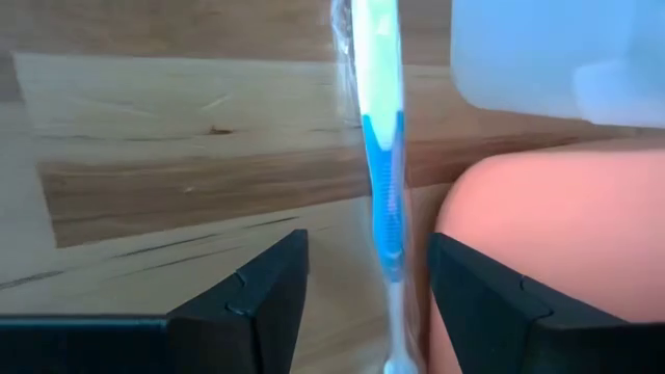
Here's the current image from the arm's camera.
Tell me how much farther the gripper must advance to line up with the wrapped blue-and-white toothbrush at x=381, y=156. roughly 0.8 centimeters
Point the gripper at the wrapped blue-and-white toothbrush at x=381, y=156: going by the camera picture, up or down? up
By how much, and which way, is the wrapped blue-and-white toothbrush at x=381, y=156 off to the side of the gripper? right: 0.5 centimeters
